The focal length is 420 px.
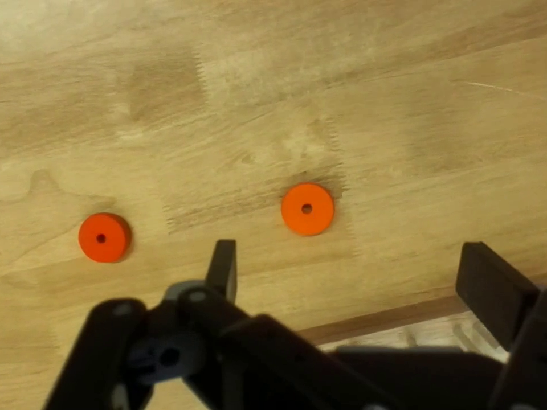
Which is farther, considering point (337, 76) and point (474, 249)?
point (337, 76)

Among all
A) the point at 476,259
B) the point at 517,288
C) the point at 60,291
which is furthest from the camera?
the point at 60,291

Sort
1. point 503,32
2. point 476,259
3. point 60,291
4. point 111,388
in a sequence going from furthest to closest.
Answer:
point 60,291 > point 503,32 > point 476,259 > point 111,388

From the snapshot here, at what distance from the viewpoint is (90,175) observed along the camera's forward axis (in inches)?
12.10

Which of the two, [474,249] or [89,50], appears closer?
[474,249]

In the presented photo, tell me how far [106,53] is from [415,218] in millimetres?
248

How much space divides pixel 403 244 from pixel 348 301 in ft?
0.190

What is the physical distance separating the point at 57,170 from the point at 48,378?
0.542ft

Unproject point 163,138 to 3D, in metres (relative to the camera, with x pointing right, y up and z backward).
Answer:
(-0.080, 0.048, -0.301)

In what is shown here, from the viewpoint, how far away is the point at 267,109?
295 millimetres

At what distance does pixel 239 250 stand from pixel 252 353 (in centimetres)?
22.4

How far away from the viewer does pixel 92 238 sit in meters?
0.302

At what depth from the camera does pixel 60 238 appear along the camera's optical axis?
12.37 inches

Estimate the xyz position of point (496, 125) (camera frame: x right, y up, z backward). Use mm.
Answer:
(153, 55, -289)

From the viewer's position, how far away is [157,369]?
11.2 cm

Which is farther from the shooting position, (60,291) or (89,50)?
(60,291)

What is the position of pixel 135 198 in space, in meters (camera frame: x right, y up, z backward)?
(-0.102, 0.005, -0.308)

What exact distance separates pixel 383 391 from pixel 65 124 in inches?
11.81

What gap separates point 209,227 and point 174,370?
195mm

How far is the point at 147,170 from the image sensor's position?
305 mm

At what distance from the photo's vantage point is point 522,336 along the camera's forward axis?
0.301 feet

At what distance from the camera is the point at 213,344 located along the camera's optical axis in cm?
9.8

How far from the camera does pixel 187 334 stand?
0.360ft
